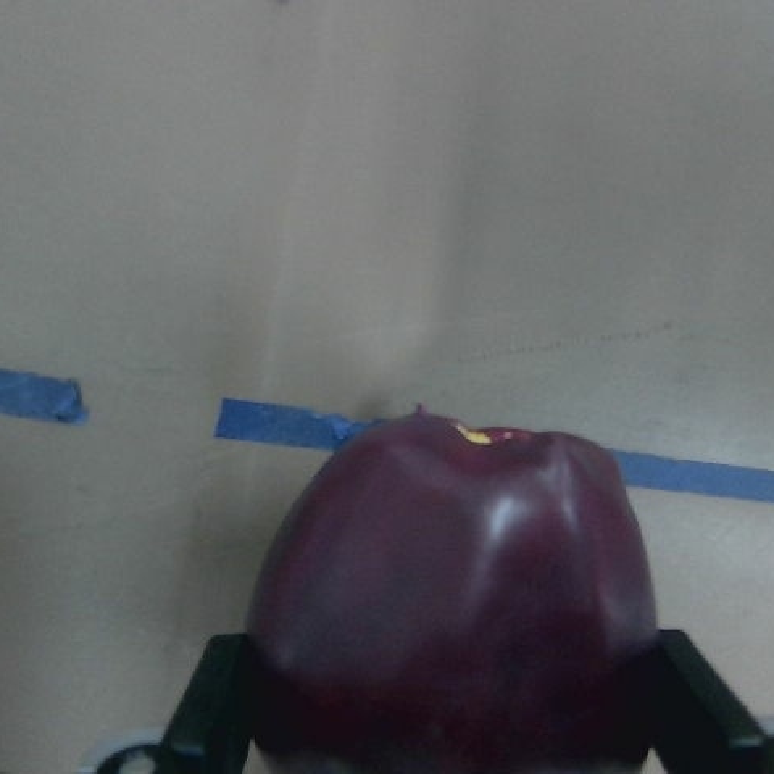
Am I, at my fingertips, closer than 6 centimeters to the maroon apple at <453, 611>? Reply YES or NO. YES.
